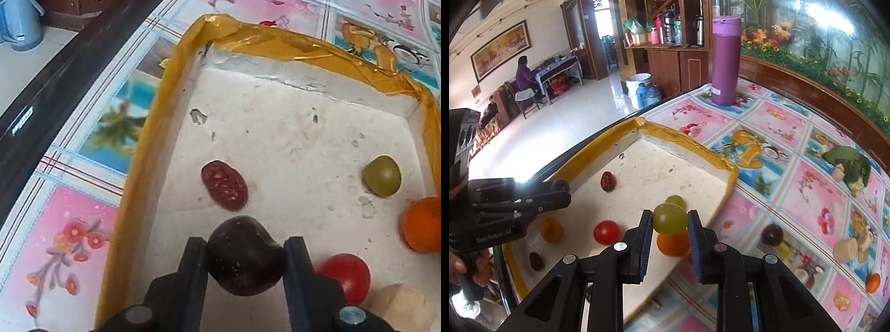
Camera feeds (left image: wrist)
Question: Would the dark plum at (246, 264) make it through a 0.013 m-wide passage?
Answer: no

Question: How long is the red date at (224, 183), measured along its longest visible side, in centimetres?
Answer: My estimate is 3.1 cm.

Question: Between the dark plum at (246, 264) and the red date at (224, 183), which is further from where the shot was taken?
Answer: It's the red date.

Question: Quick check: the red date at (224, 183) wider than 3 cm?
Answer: no

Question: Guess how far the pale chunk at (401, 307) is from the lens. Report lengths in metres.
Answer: About 0.139 m.

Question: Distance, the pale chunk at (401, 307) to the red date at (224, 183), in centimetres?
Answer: Looks like 10.8 cm.

